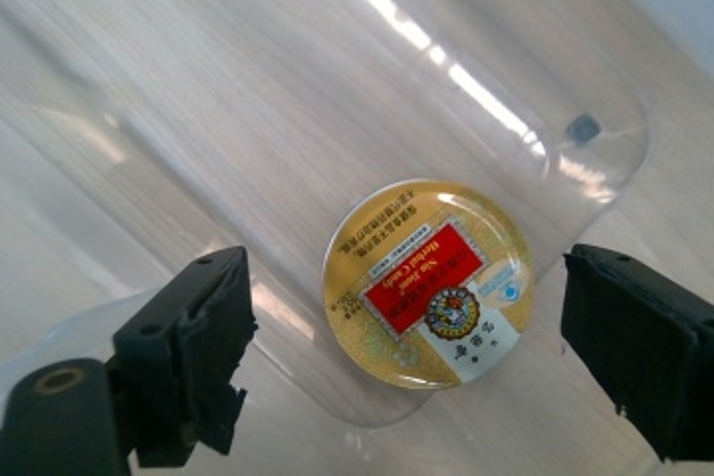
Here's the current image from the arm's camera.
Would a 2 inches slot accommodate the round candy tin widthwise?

no

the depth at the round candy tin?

5.5 inches

